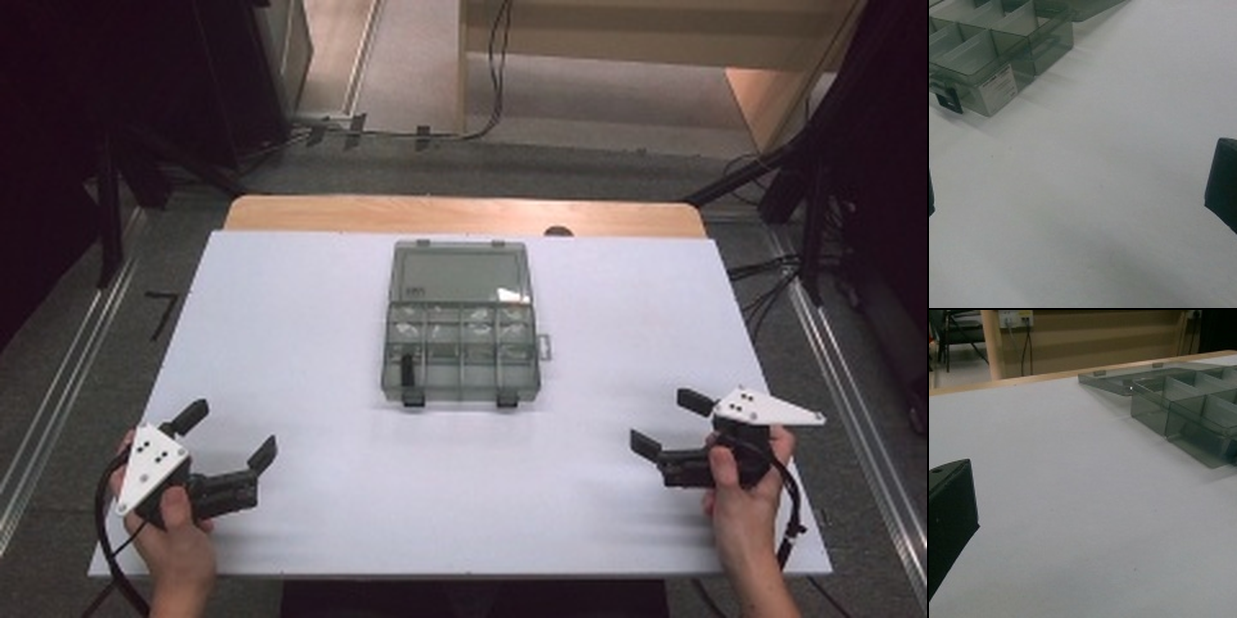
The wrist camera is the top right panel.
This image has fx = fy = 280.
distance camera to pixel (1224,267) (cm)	13.6
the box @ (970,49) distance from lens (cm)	23.2
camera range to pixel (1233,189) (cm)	8.6
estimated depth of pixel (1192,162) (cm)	17.8
